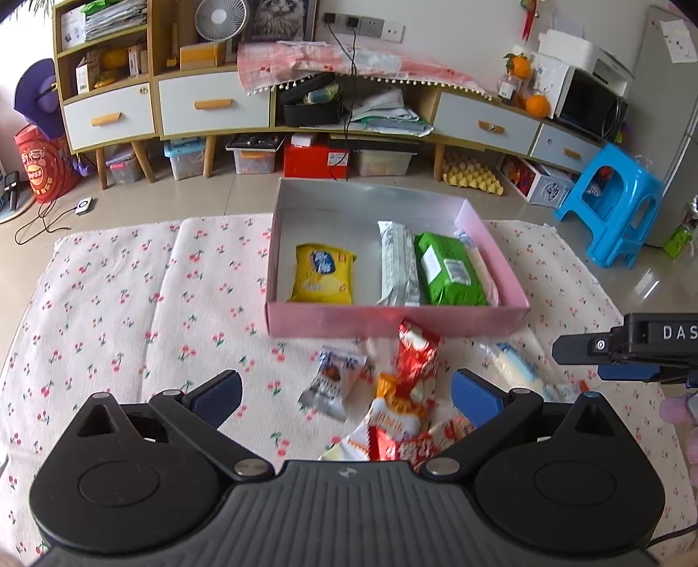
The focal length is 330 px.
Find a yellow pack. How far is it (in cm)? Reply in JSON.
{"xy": [323, 268], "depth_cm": 30.2}
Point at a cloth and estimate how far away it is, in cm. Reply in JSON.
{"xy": [134, 313], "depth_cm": 26.7}
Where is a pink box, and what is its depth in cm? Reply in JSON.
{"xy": [333, 213], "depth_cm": 40.4}
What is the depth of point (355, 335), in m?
0.280
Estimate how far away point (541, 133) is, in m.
1.022
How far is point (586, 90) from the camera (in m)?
0.830
